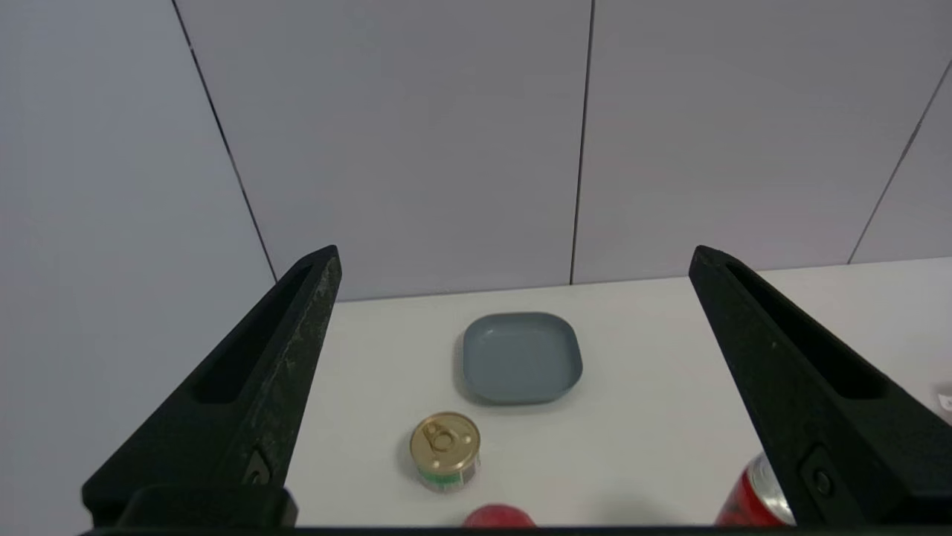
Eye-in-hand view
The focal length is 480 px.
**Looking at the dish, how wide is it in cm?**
Around 13.7 cm

